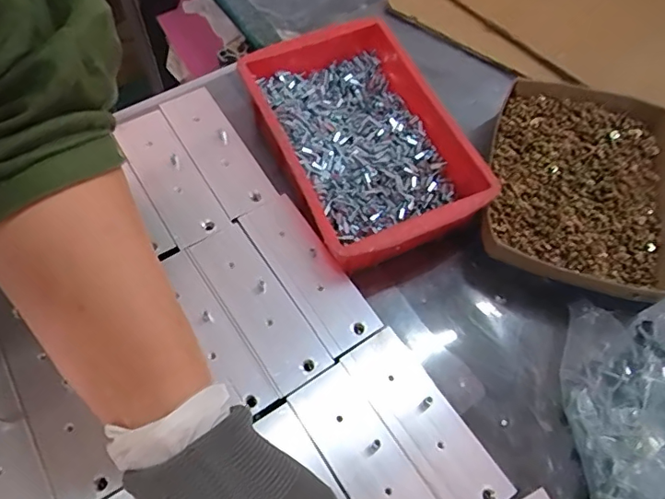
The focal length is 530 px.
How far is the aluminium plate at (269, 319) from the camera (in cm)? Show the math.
Edges: (212, 233), (308, 379)
True size ≈ 11.9 cm
Size in the image = √((308 - 212)² + (379 - 233)²) = 175 px
Depth = focal length × true size / size in the image = 530 × 11.9 / 175 = 36.0 cm
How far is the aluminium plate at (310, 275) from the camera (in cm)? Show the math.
Edges: (263, 203), (360, 342)
True size ≈ 11.9 cm
Size in the image = √((360 - 263)² + (342 - 203)²) = 169 px
Depth = focal length × true size / size in the image = 530 × 11.9 / 169 = 37.3 cm
